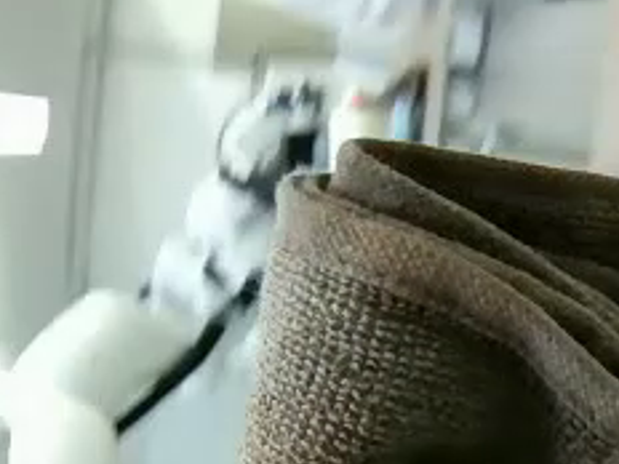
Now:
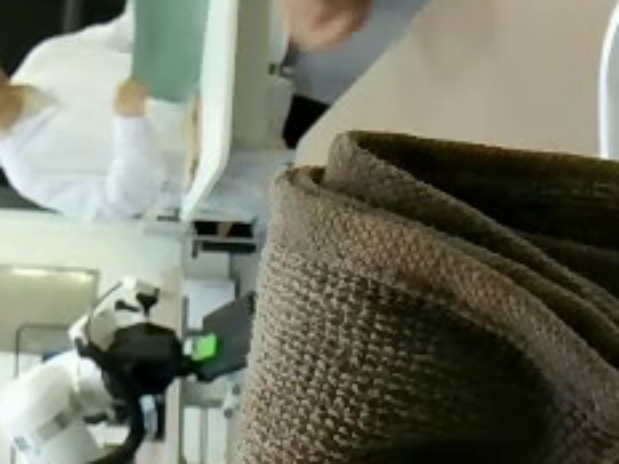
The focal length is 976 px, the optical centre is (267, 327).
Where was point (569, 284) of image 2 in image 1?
on the gripper
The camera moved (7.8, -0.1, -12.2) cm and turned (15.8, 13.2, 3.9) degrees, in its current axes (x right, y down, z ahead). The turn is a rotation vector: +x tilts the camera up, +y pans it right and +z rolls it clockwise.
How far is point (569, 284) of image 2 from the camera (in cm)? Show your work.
Same point in image 1: it moves with the camera, so can't triangulate
Depth by eye ≈ 11.4 cm
